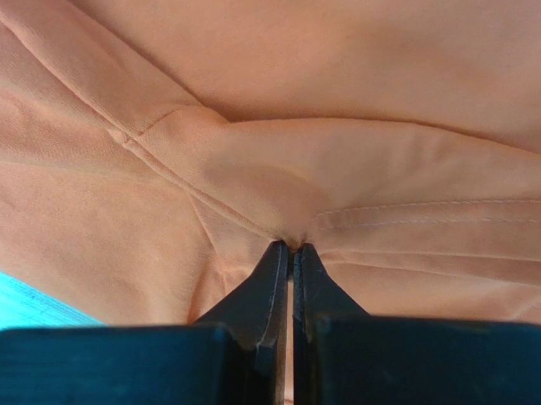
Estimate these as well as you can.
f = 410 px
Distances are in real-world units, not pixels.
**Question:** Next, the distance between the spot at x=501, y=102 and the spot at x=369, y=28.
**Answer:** 5.2 cm

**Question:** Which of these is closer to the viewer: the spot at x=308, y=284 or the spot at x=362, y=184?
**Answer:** the spot at x=308, y=284

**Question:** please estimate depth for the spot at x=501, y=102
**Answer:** 13.0 cm

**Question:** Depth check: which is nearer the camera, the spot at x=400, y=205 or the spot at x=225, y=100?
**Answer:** the spot at x=225, y=100

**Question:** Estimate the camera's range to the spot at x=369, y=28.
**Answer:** 11.4 cm

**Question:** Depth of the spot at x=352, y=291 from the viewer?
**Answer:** 17.5 cm

